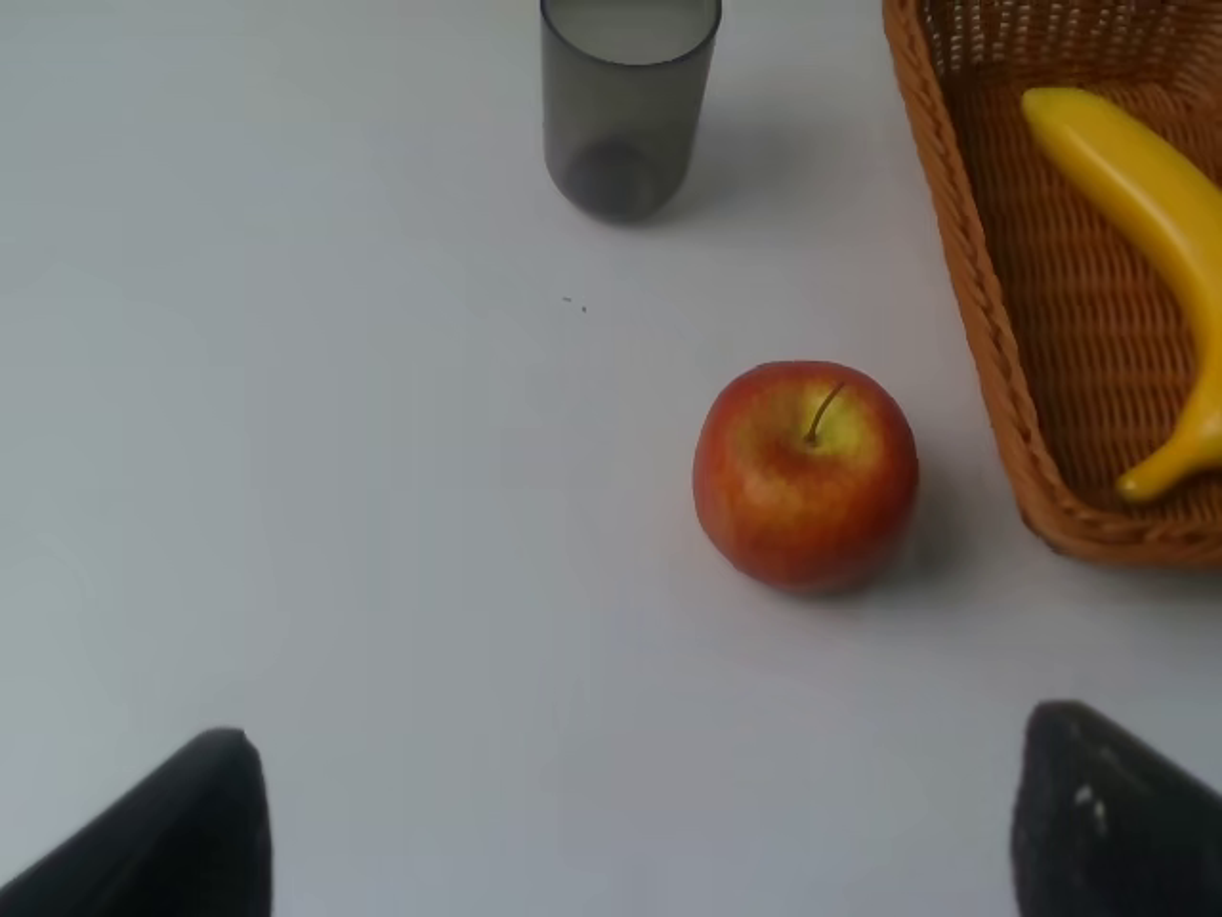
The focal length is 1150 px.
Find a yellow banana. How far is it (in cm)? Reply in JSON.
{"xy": [1148, 230], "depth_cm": 47.7}
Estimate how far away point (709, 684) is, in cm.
41.3
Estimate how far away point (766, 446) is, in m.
0.387
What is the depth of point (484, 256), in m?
0.485
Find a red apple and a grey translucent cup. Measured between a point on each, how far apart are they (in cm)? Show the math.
Red apple: pixel (806, 474), depth ≈ 38.2 cm
Grey translucent cup: pixel (627, 102), depth ≈ 43.3 cm
Offset across the image ≈ 15.0 cm
Depth offset = 43.3 − 38.2 = 5.1 cm
Total distance = √(offset across the image² + depth offset²) = √(15.0² + 5.1²) = 15.8 cm
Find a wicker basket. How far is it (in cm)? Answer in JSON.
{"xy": [974, 270], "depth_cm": 43.1}
